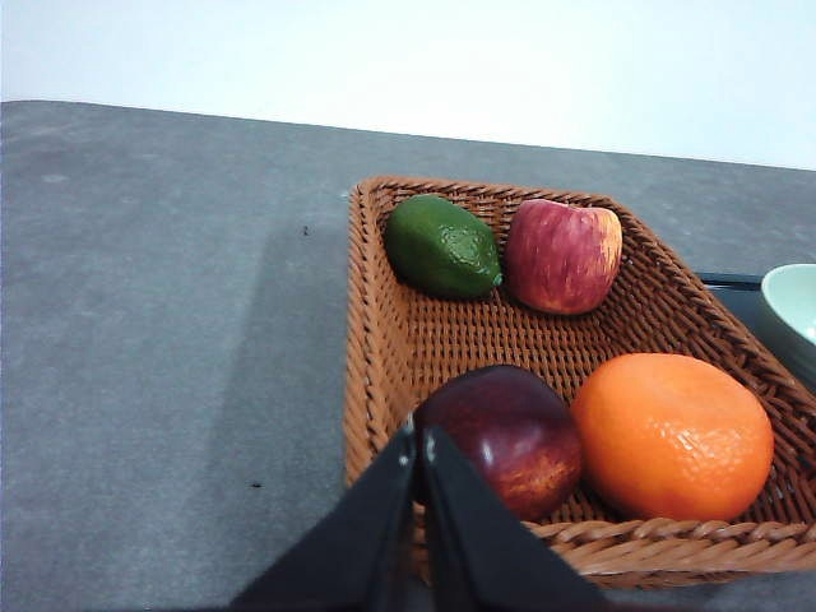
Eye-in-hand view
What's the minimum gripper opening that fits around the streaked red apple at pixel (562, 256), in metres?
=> About 0.068 m across.
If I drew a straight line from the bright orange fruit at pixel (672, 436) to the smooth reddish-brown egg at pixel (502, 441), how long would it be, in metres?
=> It comes to 0.065 m.
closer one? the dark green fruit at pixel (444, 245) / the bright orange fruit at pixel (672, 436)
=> That would be the bright orange fruit.
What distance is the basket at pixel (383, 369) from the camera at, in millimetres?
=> 232 mm from the camera.
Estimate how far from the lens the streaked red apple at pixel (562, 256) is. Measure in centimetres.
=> It's about 33.7 cm away.
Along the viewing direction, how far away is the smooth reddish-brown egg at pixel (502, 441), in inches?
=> About 7.8 in.
